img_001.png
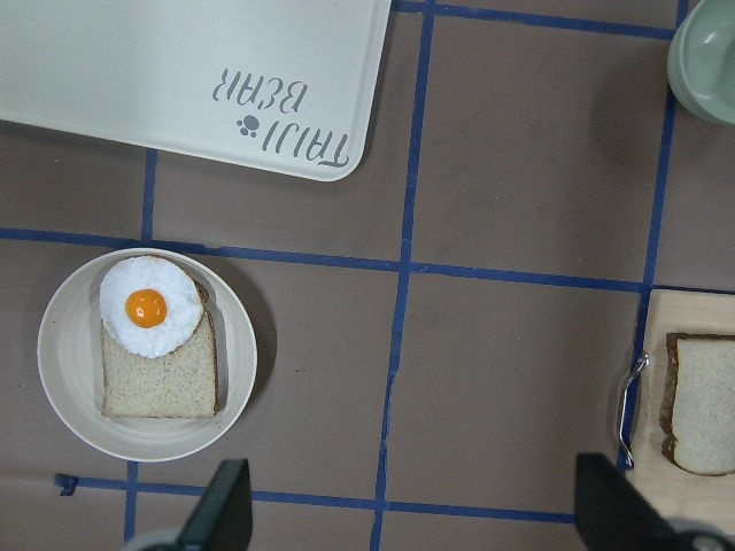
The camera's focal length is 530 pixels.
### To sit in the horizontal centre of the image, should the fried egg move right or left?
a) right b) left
a

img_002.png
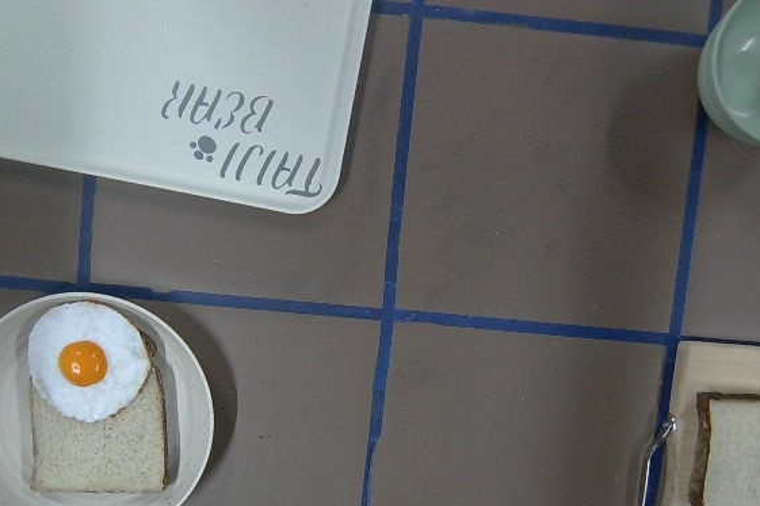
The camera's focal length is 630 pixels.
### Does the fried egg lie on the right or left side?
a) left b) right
a

